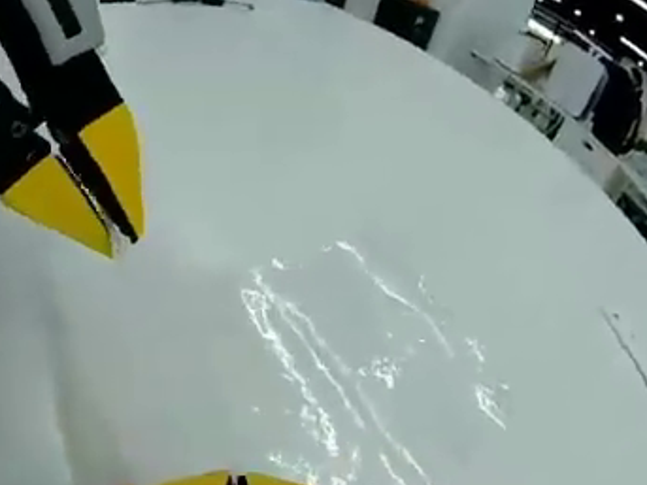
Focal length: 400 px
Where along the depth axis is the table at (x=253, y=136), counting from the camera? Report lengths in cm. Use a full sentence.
Seen from the camera, the table at (x=253, y=136) lies at a depth of 37.1 cm.
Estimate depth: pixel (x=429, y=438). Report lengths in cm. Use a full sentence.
From the lens, pixel (x=429, y=438) is about 19.6 cm away.
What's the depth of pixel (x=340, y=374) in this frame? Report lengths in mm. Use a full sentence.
Pixel (x=340, y=374) is at a depth of 208 mm.
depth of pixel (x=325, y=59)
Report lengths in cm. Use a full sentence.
The z-distance from the camera to pixel (x=325, y=59) is 69.4 cm.
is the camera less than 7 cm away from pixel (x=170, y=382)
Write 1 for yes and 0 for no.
0
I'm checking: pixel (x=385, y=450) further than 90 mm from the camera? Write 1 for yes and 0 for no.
1
